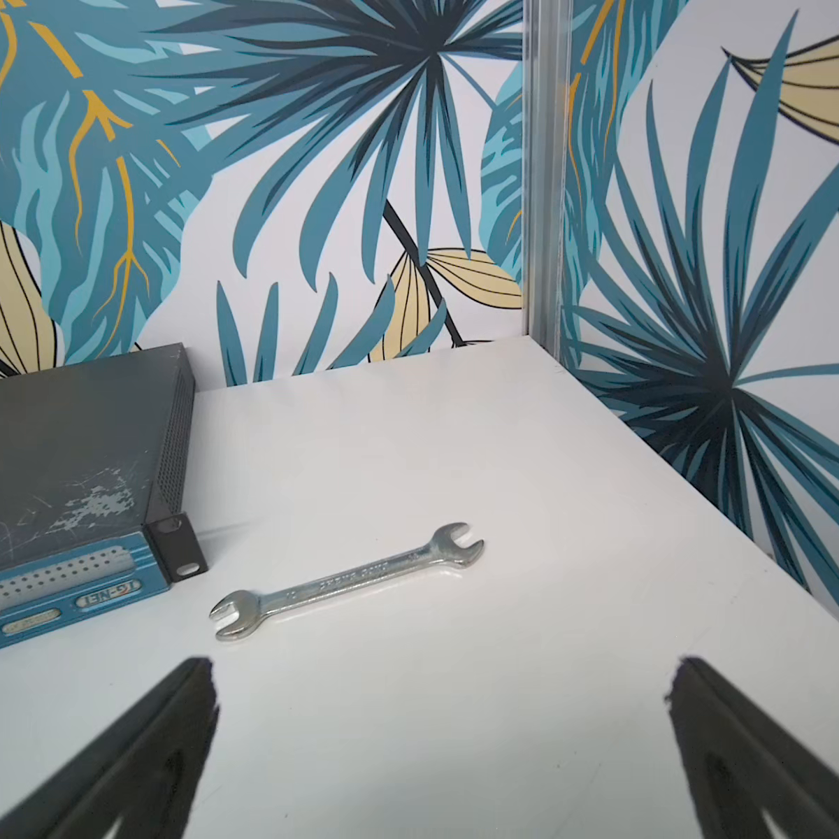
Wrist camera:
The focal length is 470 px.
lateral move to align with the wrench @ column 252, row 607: 10.2 centimetres to the left
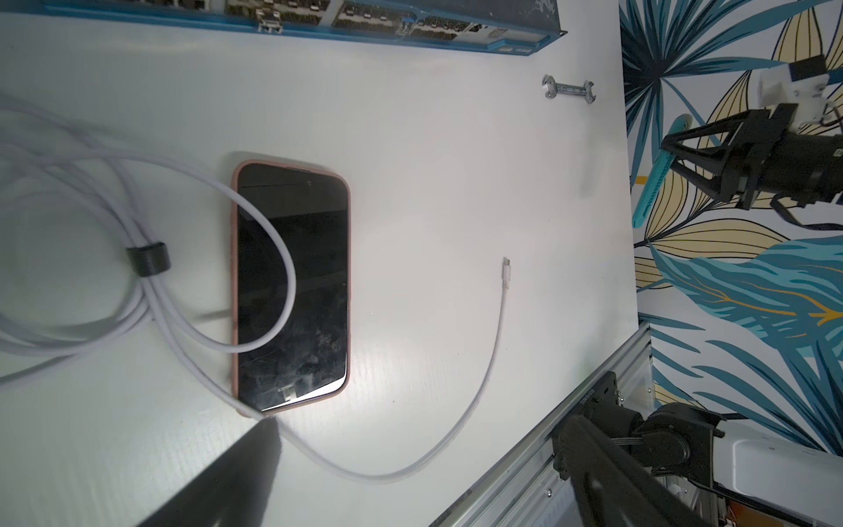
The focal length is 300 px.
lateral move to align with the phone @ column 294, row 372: 8.4 centimetres to the left
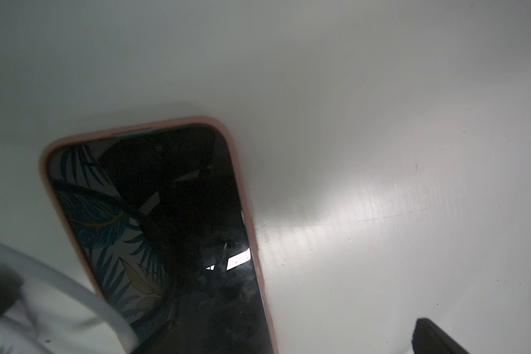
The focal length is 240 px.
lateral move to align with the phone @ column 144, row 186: 6.5 centimetres to the left
